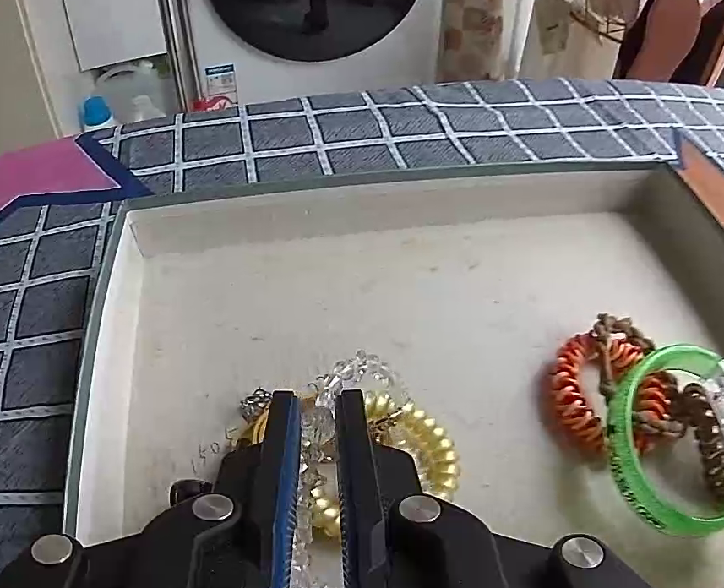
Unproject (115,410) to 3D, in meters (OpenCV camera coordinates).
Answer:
(-0.090, 0.044, 0.174)

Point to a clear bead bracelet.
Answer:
(356, 372)

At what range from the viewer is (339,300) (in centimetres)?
22.4

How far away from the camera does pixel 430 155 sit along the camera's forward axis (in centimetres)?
30.5

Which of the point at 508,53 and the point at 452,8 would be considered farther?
the point at 508,53

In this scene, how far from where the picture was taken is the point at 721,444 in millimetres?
160

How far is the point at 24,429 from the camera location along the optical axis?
17.6 cm

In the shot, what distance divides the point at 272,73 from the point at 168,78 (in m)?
0.24

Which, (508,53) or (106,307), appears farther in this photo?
(508,53)

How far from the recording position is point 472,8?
1174 millimetres

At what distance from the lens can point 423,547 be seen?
76 millimetres

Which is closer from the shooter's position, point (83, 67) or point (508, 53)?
point (83, 67)

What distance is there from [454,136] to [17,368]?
0.28m

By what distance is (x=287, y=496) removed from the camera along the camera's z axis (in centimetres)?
8.7

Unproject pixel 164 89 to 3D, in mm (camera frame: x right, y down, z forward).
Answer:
(-451, -472, 1075)

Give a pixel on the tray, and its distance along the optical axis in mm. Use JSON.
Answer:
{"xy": [399, 194], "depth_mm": 241}

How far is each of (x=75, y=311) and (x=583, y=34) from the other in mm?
964

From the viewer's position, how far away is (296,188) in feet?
0.76

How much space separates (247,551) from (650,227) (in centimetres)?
27.5
